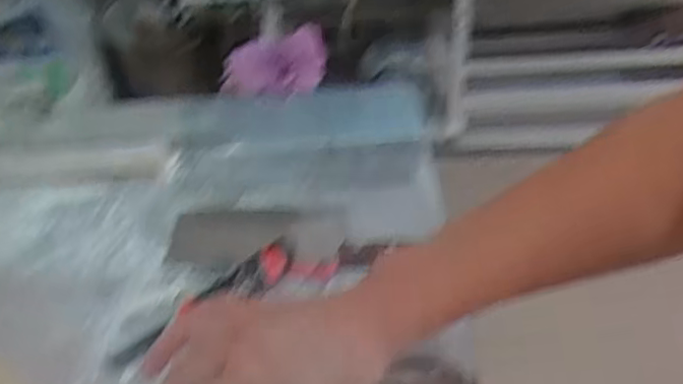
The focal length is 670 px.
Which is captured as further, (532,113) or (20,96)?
(532,113)

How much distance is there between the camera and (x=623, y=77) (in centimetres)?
205.6

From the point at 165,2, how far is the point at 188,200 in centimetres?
114.2

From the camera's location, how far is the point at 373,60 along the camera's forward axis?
1.947m

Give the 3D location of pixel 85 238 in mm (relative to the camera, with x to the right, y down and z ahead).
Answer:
(-314, 57, 821)

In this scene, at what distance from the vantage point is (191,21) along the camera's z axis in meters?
1.856

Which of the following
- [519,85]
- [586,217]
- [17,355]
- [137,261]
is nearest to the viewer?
[586,217]

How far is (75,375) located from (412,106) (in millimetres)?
538

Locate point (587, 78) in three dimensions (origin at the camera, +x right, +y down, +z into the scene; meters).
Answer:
(0.738, -0.339, 2.002)

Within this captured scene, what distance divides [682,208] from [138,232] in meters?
0.630

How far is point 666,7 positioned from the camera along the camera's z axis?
2.030 meters

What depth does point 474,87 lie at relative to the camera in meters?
2.002

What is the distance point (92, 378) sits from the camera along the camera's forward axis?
0.704 metres

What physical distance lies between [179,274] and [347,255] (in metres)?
0.196

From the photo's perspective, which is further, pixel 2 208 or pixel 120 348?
pixel 2 208

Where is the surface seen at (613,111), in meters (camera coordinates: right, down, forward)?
(0.896, -0.266, 2.204)

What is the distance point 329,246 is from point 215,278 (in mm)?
157

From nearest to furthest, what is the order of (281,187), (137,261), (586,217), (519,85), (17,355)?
(586,217) < (17,355) < (137,261) < (281,187) < (519,85)

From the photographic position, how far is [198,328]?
0.444 meters

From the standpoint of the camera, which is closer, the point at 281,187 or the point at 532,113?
the point at 281,187

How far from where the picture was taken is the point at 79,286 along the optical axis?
30.45 inches

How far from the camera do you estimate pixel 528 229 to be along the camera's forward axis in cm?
40.3

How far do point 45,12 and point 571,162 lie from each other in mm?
1859
